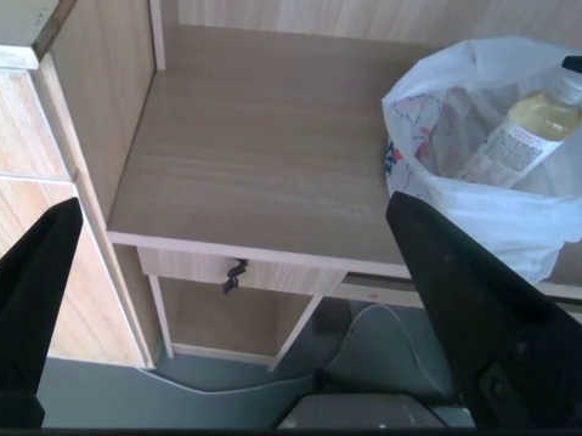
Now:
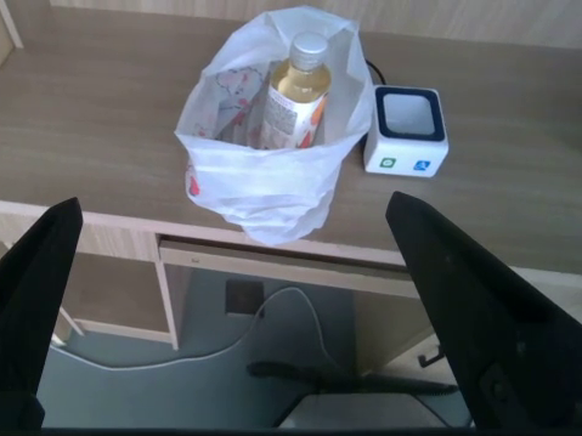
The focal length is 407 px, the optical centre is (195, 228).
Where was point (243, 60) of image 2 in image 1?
[423, 86]
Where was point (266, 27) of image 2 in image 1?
[462, 54]
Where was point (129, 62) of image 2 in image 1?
[281, 85]
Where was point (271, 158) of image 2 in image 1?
[555, 206]
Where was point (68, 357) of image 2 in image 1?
[158, 381]
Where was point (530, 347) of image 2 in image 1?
on the gripper
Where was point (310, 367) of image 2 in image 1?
[409, 387]
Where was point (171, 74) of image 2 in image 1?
[330, 99]
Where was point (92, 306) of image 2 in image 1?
[189, 330]
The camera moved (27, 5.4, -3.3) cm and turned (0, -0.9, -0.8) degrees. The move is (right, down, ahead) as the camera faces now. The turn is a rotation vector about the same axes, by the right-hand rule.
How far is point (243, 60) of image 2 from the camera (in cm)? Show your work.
Same point in image 1: (423, 86)
Lens distortion: small
Corrected for the turn = (423, 86) rotated by (0, 0.9, 0.8) degrees = (433, 88)
Parallax in x = 433 - 243 = 190 px
Pixels from centre = 433 - 195 = 238 px
Depth = (focal length * move right - pixels from centre * move ahead) / parallax = (407 * 27 - 238 * (-3.3)) / 190 = (10989 - (-785.4)) / 190 = 11774.4 / 190 = 62.0 cm
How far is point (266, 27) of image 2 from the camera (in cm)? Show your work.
Same point in image 1: (462, 54)
Lens distortion: small
Corrected for the turn = (462, 54) rotated by (0, 0.9, 0.8) degrees = (474, 56)
Parallax in x = 474 - 266 = 208 px
Pixels from centre = 474 - 195 = 279 px
Depth = (focal length * move right - pixels from centre * move ahead) / parallax = (407 * 27 - 279 * (-3.3)) / 208 = (10989 - (-920.7)) / 208 = 11909.7 / 208 = 57.3 cm
